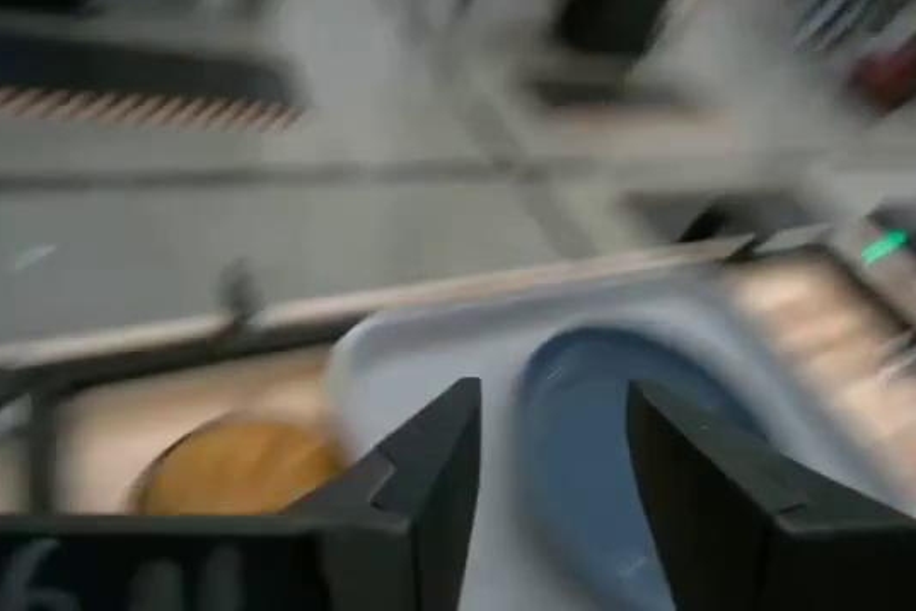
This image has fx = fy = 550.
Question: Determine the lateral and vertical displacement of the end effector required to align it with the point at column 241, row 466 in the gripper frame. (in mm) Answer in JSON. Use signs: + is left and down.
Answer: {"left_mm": 179, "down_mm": 154}

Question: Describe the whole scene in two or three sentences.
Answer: A blurry view looks past two dark gripper fingers at a pale tray holding a round blue dish, with a round orange-brown object to the left. The tray rests on a light, wood-coloured surface with a dark-edged border. Beyond it is a grey area with several indistinct dark objects and a small green glow at the right.

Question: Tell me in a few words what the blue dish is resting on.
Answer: A pale grey-white tray.

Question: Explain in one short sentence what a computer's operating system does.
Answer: It manages the computer's hardware and lets other programs run on it.

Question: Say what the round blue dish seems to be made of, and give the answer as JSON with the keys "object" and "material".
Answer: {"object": "round blue dish", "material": "probably plastic, though the blur makes it hard to be certain"}

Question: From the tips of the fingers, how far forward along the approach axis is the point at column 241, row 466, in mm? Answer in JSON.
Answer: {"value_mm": 191}

